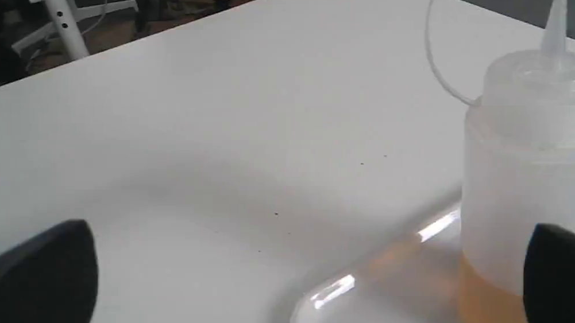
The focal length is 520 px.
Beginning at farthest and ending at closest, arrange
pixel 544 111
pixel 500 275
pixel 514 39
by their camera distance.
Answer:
1. pixel 514 39
2. pixel 500 275
3. pixel 544 111

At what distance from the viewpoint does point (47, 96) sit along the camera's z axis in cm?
67.7

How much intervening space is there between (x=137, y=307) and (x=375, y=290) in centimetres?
17.2

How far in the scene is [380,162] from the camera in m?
0.478

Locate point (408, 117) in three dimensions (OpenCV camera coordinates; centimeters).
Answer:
(12.4, -4.5, 52.7)

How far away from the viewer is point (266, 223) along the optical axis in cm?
43.7

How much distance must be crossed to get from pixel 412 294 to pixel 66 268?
0.299 m

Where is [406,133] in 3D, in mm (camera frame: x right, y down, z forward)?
(117, -27, 505)

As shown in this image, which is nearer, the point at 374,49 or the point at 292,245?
the point at 292,245

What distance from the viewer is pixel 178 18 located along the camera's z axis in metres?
2.880

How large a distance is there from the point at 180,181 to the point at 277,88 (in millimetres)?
179

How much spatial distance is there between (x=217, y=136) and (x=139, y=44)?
0.299 meters

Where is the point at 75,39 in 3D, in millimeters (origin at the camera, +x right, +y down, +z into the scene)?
(-562, -325, 1407)

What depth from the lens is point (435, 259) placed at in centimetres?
38.1

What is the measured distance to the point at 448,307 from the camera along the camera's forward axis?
34.9cm

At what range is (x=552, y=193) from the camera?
0.231 metres

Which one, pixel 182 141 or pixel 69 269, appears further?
pixel 182 141

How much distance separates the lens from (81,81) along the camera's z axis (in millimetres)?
700

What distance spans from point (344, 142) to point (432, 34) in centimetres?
25.3

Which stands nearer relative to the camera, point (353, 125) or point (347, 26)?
point (353, 125)

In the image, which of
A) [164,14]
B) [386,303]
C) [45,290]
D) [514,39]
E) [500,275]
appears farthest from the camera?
[164,14]

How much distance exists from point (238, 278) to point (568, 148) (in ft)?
0.830

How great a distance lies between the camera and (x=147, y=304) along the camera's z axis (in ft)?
1.284
